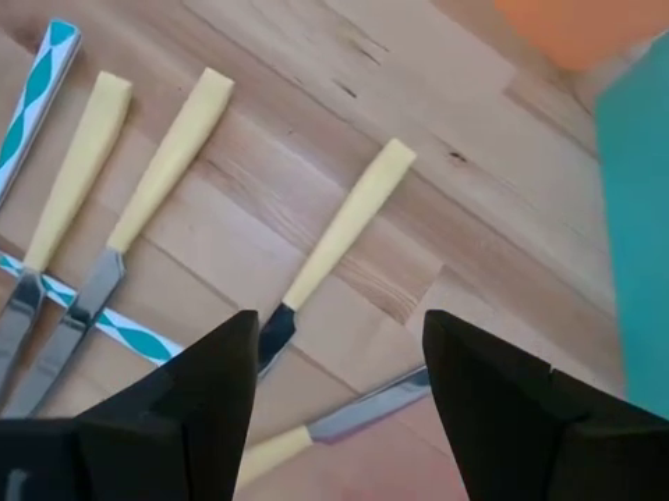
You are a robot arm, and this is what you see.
Looking at pixel x=151, y=60 and pixel x=46, y=370, what sits nearer the lens is pixel x=46, y=370.
As far as I can tell, pixel x=165, y=341 is twenty-two centimetres from the camera.
The straight-line distance between pixel x=165, y=341 and pixel x=151, y=60 is sixteen centimetres.
The camera sees pixel x=379, y=269 at a depth of twenty-five centimetres.
The distance between the lens and pixel x=403, y=150 is twenty-five centimetres.
Measured from the camera, pixel x=170, y=61 is twenty-five centimetres away.
In camera coordinates, pixel x=145, y=32 has a depth of twenty-five centimetres.
The segment joining pixel x=379, y=269 and pixel x=170, y=61 has a length of seventeen centimetres.
